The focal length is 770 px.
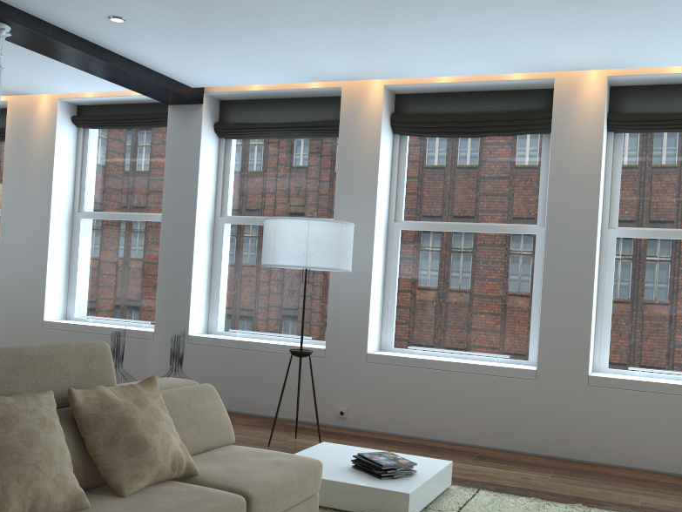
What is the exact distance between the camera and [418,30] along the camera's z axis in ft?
17.2

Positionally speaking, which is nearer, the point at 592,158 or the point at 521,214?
the point at 592,158

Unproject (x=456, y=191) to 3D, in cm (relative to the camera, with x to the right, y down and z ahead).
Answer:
(102, -57, 682)

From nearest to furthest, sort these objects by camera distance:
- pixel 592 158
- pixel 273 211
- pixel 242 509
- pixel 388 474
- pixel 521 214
pixel 242 509 < pixel 388 474 < pixel 592 158 < pixel 521 214 < pixel 273 211

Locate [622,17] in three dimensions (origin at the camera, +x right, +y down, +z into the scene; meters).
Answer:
(1.72, -1.45, 4.75)

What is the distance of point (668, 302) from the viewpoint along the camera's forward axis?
606cm

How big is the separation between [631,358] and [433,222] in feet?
6.59

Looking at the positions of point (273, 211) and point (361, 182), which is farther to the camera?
point (273, 211)

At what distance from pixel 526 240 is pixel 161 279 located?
11.4 ft

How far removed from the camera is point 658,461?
5717 mm

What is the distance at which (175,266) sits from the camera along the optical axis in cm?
748

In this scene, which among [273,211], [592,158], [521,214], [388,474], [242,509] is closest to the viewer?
[242,509]

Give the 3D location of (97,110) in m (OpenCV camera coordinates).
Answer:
(-2.59, -1.55, 8.30)

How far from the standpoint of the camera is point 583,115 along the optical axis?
6.08m

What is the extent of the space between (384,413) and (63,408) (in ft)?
12.5

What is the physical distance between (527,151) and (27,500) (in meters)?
5.12

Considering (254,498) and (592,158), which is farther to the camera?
(592,158)

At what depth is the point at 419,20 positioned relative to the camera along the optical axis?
198 inches

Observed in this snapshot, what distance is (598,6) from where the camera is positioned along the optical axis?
15.1ft

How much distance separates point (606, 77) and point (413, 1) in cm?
210

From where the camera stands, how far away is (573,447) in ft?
19.5

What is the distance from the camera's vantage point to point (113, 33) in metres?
5.75

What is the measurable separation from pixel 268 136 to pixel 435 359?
2.70 metres
